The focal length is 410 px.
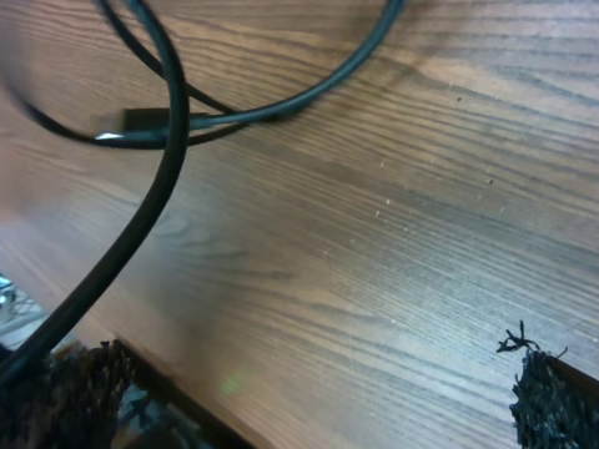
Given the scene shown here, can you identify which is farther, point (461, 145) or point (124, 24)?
point (124, 24)

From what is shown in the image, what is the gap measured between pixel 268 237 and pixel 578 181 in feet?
0.67

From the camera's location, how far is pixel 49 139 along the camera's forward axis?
47.4 cm

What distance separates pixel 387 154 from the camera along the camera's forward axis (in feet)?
0.77

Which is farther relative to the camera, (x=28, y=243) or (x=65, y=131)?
(x=28, y=243)

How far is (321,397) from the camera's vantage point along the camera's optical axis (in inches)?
12.69

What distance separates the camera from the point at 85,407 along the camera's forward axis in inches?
3.26

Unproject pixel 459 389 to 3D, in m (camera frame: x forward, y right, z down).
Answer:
(0.246, 0.100, 0.103)

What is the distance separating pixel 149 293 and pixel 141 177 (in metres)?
0.13

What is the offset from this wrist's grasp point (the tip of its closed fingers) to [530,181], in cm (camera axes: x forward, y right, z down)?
(9.7, 10.8, -5.6)

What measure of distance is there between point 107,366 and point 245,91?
9.11 inches

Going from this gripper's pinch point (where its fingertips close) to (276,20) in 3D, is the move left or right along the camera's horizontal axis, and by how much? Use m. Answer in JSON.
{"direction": "left", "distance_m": 0.020}

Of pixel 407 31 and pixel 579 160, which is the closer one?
pixel 579 160

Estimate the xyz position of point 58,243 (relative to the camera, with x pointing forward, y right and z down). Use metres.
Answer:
(0.536, -0.308, 0.025)

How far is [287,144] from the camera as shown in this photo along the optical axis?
0.28 meters

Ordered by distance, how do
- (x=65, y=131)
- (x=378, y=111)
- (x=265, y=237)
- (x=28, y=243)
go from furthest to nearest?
1. (x=28, y=243)
2. (x=65, y=131)
3. (x=265, y=237)
4. (x=378, y=111)

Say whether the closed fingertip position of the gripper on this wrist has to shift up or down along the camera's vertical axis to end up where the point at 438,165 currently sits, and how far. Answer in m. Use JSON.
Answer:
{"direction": "up", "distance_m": 0.067}

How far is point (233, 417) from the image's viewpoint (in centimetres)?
40.3

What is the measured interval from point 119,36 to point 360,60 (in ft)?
0.77

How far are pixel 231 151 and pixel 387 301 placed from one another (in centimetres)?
15.8

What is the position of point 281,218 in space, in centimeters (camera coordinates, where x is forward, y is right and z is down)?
(29.7, -1.3, -0.4)

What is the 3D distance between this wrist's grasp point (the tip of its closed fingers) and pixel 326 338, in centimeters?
21.4

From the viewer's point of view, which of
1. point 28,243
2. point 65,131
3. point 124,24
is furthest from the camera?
point 28,243

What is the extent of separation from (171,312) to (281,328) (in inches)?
5.74

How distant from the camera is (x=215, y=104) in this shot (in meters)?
0.31

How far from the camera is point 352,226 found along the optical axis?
262 millimetres

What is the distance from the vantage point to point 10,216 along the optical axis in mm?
606
